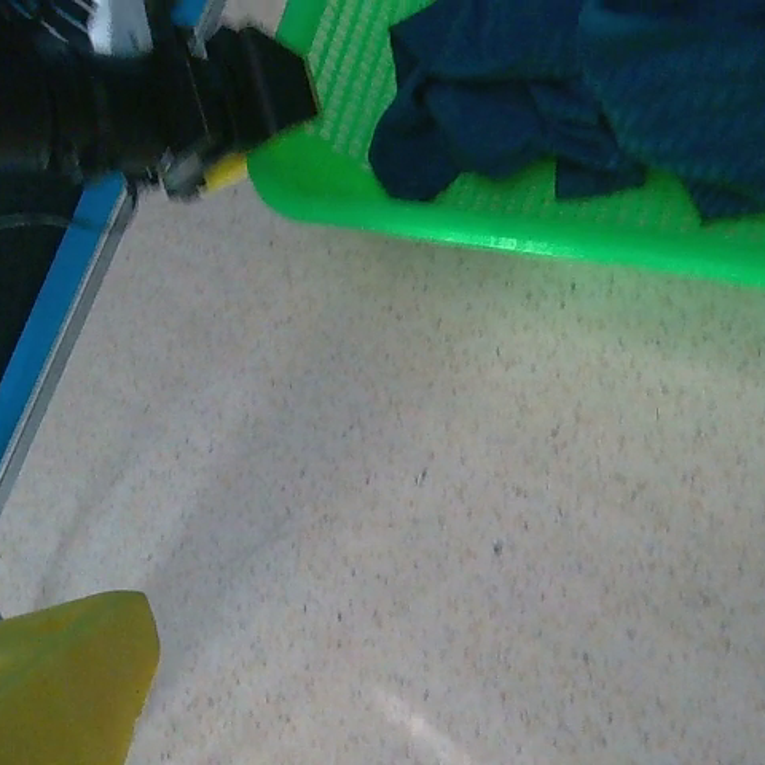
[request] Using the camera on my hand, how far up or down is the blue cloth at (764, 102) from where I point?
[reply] 6.5 centimetres up
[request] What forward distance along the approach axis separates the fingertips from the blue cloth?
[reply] 22.5 centimetres
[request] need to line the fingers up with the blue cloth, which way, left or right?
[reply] right
